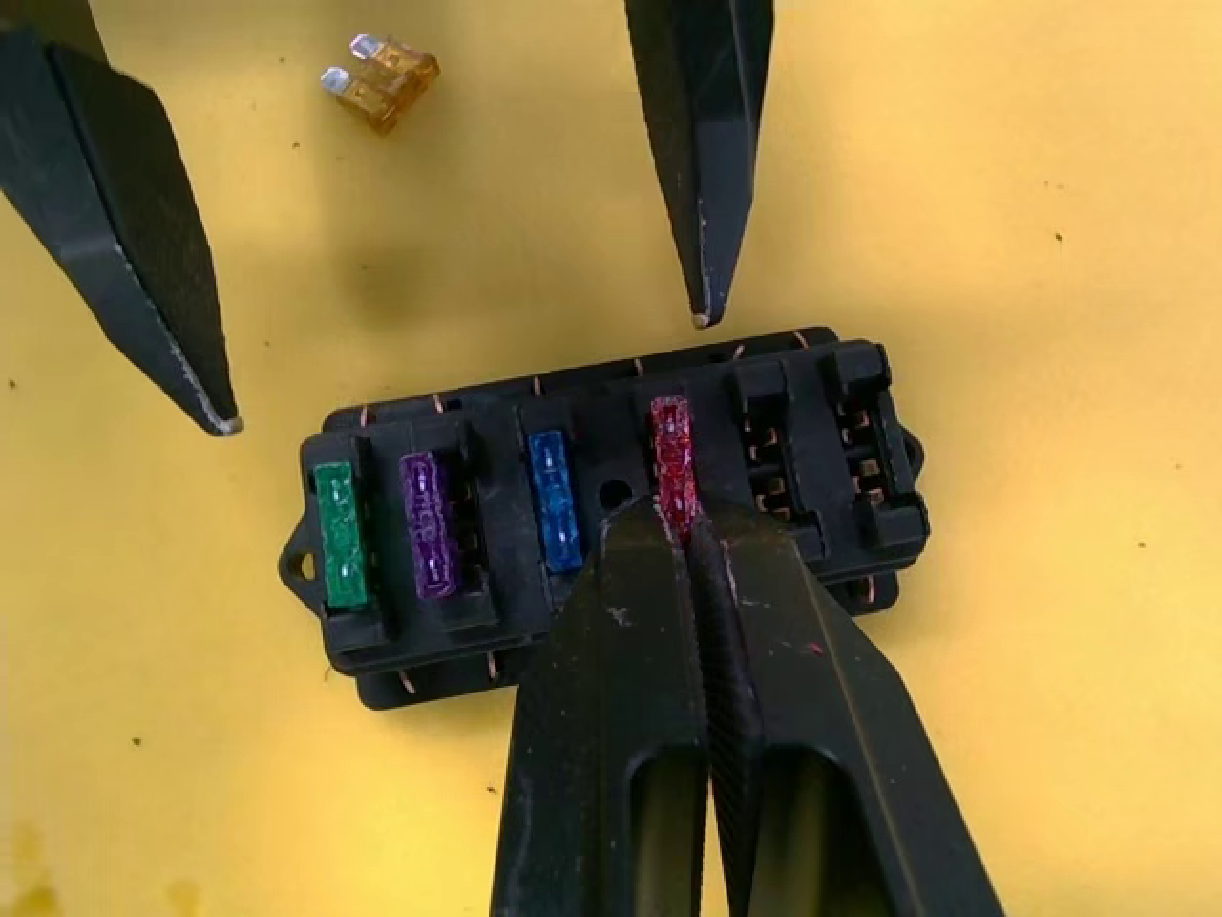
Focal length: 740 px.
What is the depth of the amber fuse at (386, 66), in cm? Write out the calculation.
Physical size ≈ 1.8 cm
Opposite edges: (351, 107), (407, 44)
Size in pixels = √((407 − 351)² + (107 − 44)²) = 84 px
Depth = focal length × physical size ÷ size in pixels = 740 × 1.8 ÷ 84 = 15.9 cm
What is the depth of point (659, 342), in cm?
14.0
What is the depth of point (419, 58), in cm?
14.8
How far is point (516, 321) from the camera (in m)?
0.14
